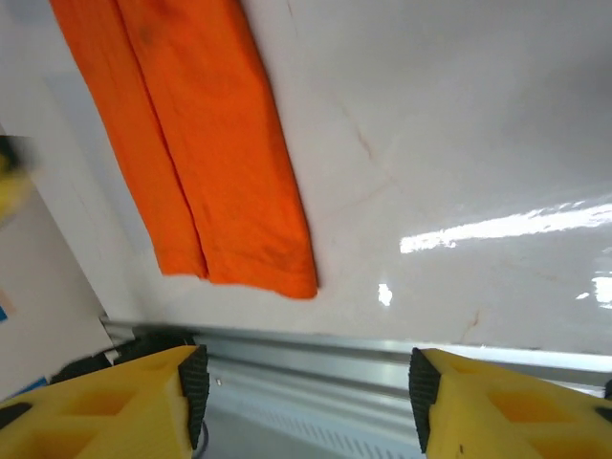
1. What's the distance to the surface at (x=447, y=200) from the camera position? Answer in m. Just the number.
0.169
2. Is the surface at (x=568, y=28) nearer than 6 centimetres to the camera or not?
no
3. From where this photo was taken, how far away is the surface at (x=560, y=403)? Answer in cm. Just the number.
6.4
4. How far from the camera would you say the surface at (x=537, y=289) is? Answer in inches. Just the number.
6.3
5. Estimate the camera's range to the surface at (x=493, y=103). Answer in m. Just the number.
0.140
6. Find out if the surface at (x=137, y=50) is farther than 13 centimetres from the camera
yes
